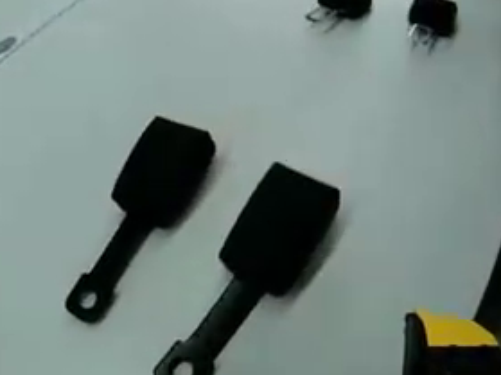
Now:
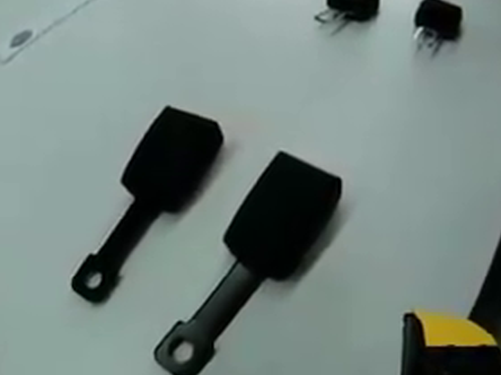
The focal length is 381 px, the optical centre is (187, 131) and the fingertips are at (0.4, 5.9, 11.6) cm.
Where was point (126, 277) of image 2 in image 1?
[121, 295]
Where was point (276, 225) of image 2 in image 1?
[273, 239]
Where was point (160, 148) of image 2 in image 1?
[150, 161]
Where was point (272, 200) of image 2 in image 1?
[268, 214]
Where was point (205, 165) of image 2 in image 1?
[198, 178]
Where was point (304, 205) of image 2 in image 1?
[301, 218]
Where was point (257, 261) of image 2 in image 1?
[255, 276]
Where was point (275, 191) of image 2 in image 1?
[271, 204]
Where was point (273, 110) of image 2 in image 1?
[266, 115]
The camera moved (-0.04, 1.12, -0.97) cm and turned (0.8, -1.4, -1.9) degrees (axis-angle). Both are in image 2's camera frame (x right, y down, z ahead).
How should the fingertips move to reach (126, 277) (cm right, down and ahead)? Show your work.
Match in image 1: (121, 295)
Lens distortion: too large to triangulate
Depth ≈ 24.6 cm
Right of the camera ≈ -4.2 cm
Down from the camera ≈ 10.0 cm
Offset = (right, down, depth) - fingertips = (-4.2, 10.0, 24.6) - (0.4, 5.9, 11.6) = (-4.6, 4.1, 13.0) cm
Between the fingers? no
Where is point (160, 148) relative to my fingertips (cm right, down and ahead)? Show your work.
Match in image 1: (150, 161)
Lens distortion: small
With the camera's turn undone = (150, 161) rotated by (-0.8, 1.4, 1.9) degrees = (158, 165)
Shift in y = 165 - 148 = 17 px
Pixels from centre = 165 - 131 = 34 px
Depth = (focal length · move down - pixels from centre · move ahead) / shift = (381 · 1.12 - 34 · (-0.97)) / 17 = (426.72 - (-32.98)) / 17 = 459.7 / 17 = 27.0 cm
Right of the camera = (x - centre x) · depth / focal length = (160 - 187) · 27.0 / 381 = -1.9 cm
Down from the camera = (y - centre y) · depth / focal length = (148 - 131) · 27.0 / 381 = 1.2 cm
Offset = (right, down, depth) - fingertips = (-1.9, 1.2, 27.0) - (0.4, 5.9, 11.6) = (-2.3, -4.7, 15.4) cm
Between the fingers? no
